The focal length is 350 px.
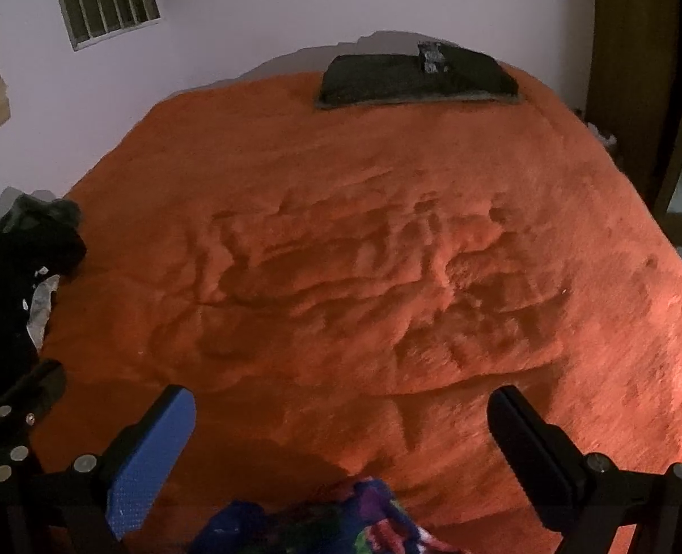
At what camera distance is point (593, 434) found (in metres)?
0.22

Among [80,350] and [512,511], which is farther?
[80,350]

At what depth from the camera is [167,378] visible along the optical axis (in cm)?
34.4

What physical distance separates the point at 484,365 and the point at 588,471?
255mm

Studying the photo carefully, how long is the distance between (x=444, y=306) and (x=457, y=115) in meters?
0.53

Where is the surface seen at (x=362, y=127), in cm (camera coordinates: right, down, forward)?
(4.6, -32.1, 70.0)

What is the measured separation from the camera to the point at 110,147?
3.349 ft

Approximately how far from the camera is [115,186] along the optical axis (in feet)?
2.46

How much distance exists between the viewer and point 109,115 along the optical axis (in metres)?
0.98

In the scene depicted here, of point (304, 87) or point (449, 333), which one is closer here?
point (449, 333)

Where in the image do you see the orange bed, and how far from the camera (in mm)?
(399, 254), 420 mm

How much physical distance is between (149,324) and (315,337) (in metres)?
0.23

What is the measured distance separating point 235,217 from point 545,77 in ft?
4.54

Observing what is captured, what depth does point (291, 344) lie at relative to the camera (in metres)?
0.35

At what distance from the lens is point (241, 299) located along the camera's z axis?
412 mm

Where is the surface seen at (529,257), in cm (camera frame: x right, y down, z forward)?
(23.1, -2.5, 38.6)

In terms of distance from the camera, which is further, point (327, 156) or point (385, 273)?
point (327, 156)

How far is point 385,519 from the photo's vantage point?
0.20 metres
